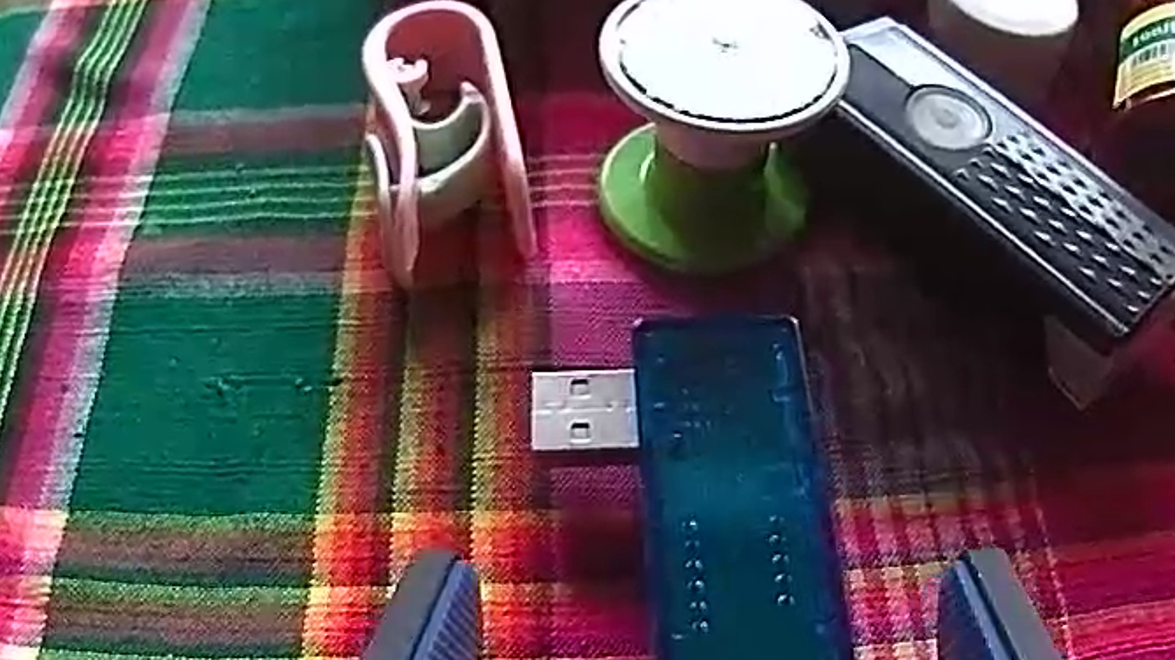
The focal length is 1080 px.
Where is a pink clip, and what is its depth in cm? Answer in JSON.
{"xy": [443, 144], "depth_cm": 15.9}
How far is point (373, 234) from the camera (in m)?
0.162
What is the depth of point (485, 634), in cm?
12.4
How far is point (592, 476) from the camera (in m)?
0.139
